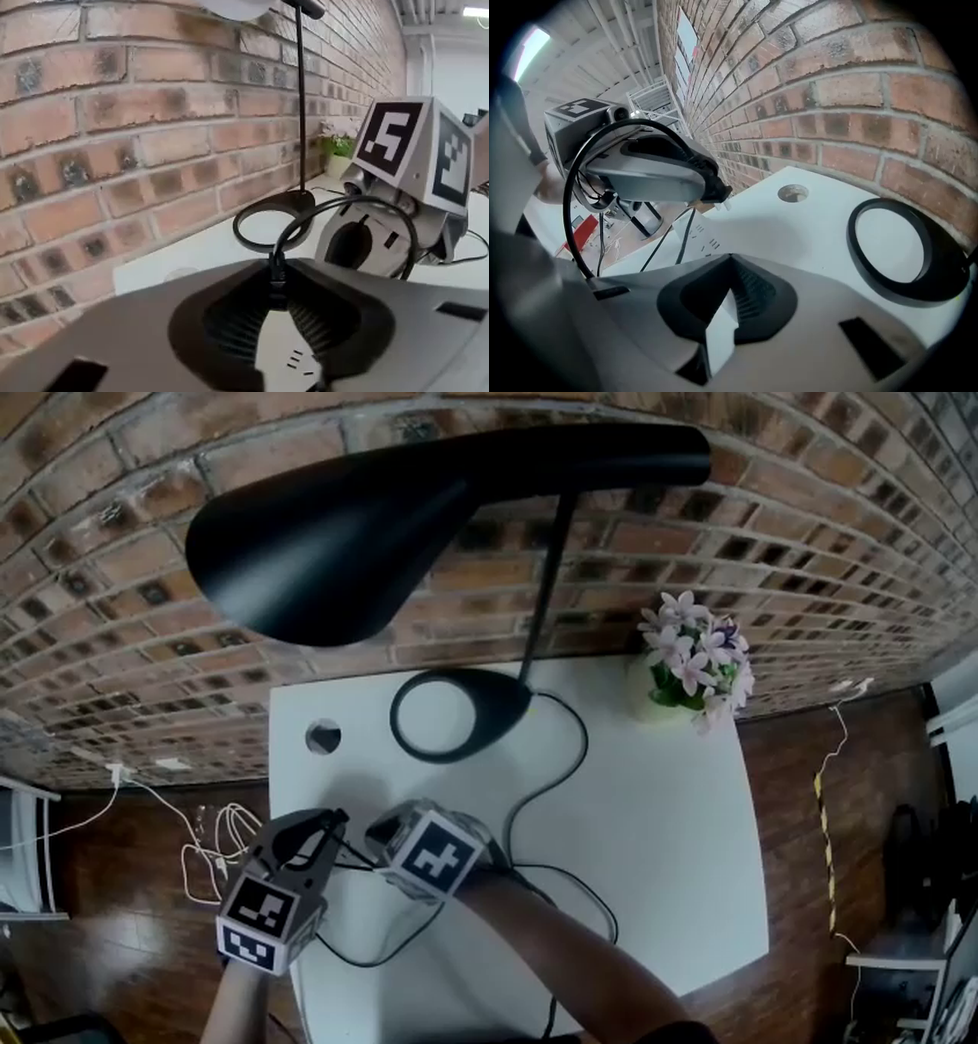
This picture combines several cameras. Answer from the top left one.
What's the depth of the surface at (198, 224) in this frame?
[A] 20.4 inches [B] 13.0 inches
B
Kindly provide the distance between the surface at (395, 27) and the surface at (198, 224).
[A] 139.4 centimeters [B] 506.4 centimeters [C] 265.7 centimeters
C
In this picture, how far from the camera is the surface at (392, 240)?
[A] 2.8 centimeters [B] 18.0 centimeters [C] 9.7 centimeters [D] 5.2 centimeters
C
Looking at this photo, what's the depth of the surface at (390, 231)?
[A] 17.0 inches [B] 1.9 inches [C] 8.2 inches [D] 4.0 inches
D
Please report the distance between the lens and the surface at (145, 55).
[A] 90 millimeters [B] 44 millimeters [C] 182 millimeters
C
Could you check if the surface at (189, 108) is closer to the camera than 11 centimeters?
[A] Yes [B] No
B
